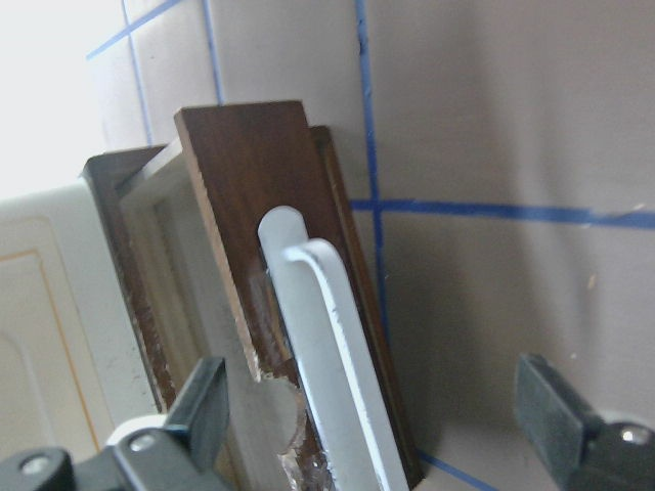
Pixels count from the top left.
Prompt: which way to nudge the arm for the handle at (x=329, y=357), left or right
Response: Going by the photo, left.

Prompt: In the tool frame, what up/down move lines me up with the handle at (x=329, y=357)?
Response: It's 4.2 cm down.

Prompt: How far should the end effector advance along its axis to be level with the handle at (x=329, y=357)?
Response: It's 9.1 cm.

